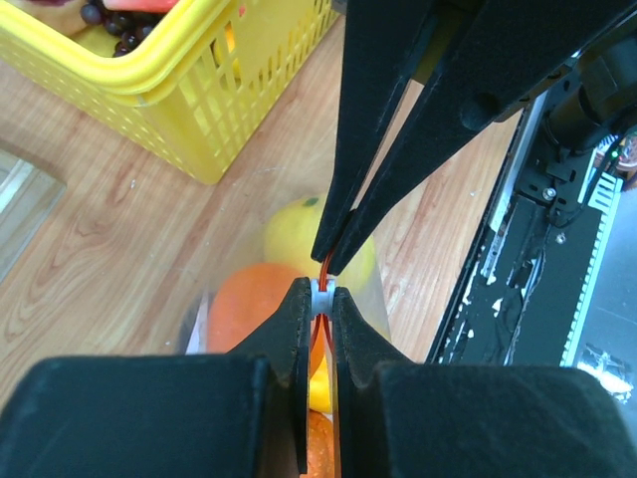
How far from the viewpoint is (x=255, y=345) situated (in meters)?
0.09

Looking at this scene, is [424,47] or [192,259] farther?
[192,259]

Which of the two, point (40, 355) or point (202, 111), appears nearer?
point (202, 111)

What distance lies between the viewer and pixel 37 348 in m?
0.36

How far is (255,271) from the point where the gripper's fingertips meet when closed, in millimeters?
95

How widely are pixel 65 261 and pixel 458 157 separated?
43.2 cm

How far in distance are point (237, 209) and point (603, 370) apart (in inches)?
16.41

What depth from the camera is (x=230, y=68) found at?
26.9 centimetres

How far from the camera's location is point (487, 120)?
91 millimetres

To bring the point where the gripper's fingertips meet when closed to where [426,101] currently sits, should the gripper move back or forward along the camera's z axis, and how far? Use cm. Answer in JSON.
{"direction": "back", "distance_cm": 5.7}

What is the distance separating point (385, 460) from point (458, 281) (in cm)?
40.7

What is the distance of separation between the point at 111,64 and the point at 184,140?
0.11 meters

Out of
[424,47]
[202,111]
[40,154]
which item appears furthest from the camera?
[40,154]

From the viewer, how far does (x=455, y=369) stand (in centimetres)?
3.4

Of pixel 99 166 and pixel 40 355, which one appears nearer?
pixel 40 355

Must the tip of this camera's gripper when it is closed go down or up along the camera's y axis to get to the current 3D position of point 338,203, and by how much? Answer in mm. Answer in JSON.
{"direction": "up", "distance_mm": 31}

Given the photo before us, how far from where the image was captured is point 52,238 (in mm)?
388

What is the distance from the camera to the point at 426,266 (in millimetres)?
411

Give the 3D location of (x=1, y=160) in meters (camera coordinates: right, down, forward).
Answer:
(-0.294, -0.074, 0.350)

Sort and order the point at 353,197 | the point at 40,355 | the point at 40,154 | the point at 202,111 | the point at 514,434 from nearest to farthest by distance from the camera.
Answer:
the point at 514,434
the point at 353,197
the point at 202,111
the point at 40,355
the point at 40,154

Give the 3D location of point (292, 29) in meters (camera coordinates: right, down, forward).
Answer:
(-0.029, -0.189, 0.343)

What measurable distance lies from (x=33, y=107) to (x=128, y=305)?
246 mm

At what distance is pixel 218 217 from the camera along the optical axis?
406 mm

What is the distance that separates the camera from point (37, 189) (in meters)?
0.36

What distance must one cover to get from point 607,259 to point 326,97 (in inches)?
14.36

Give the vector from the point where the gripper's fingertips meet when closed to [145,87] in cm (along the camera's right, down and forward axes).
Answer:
(-8.2, -9.0, 2.9)

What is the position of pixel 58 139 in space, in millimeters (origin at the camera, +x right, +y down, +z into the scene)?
(-285, -110, 411)
